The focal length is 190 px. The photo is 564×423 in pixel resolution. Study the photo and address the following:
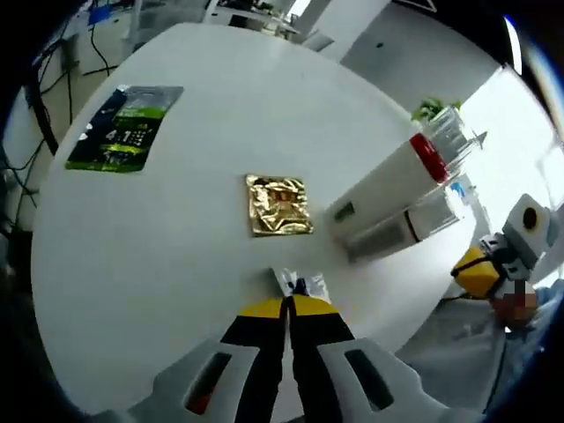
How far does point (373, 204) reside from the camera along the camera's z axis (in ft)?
0.466

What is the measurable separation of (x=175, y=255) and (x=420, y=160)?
0.188 metres

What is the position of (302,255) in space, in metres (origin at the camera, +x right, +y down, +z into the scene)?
(0.016, 0.040, 0.167)

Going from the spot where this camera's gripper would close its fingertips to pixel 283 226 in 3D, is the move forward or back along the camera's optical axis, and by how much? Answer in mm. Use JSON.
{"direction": "forward", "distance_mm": 46}

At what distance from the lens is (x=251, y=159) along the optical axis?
0.629ft

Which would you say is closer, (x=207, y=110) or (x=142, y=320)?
(x=142, y=320)

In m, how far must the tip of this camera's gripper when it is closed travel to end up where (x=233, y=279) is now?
0.038

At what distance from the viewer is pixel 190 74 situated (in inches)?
8.76

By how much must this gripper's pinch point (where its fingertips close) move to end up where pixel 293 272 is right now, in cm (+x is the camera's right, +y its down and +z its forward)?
(1.0, 0.2, 2.9)

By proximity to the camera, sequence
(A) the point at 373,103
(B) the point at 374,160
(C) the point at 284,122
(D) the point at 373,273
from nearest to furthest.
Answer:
(D) the point at 373,273, (C) the point at 284,122, (B) the point at 374,160, (A) the point at 373,103

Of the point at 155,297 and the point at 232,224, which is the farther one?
the point at 232,224

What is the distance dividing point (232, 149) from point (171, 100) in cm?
12.3

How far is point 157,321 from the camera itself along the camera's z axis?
0.302 ft

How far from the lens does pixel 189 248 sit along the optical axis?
0.128 meters

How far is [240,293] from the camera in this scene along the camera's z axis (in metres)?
0.129

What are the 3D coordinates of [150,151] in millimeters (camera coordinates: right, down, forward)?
(-133, -59, 142)

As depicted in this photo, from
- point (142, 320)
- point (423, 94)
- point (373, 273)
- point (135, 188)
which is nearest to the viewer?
point (142, 320)

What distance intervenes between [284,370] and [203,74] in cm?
41.0

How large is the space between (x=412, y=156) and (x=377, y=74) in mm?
3329

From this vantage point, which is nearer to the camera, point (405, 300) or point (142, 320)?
point (142, 320)

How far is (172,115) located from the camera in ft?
0.564

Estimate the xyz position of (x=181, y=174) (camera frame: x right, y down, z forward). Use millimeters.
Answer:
(-95, -33, 149)

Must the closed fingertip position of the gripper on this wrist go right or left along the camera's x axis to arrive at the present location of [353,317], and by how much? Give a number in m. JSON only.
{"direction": "right", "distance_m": 0.072}

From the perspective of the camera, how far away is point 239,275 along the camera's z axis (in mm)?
135

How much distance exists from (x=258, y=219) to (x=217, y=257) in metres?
0.050

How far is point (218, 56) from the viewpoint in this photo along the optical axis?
0.289 metres

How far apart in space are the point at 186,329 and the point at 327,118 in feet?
1.217
